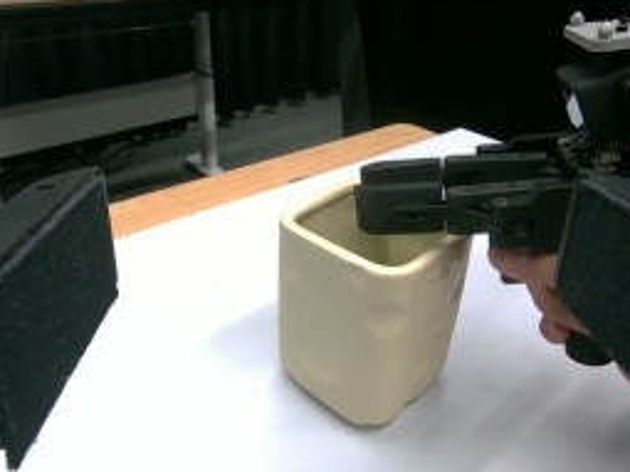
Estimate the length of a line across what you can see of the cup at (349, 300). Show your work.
Real size ≈ 9.6 cm
Endpoints: (280, 285), (454, 324)
Apparent size = √((454 − 280)² + (324 − 285)²) = 178 px
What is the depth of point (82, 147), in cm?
222.1
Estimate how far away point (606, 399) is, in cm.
31.2
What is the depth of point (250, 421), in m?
0.298
